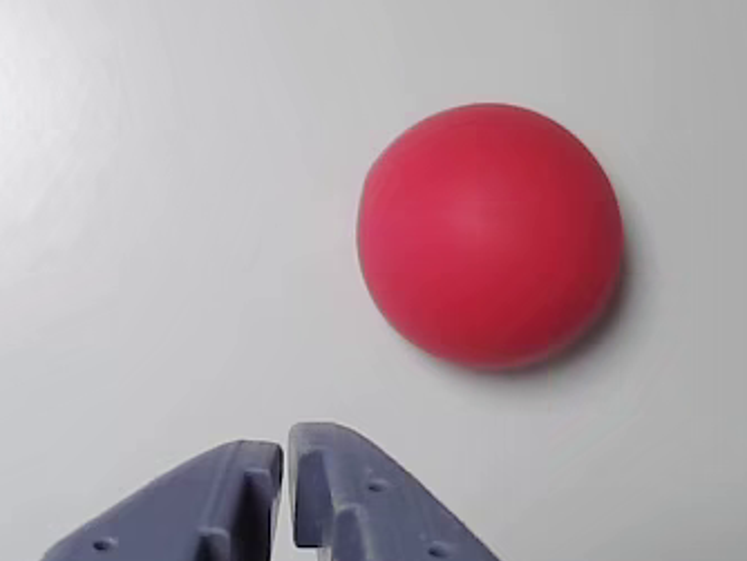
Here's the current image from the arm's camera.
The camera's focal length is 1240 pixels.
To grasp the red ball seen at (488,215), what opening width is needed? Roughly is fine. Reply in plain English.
Roughly 2 inches.
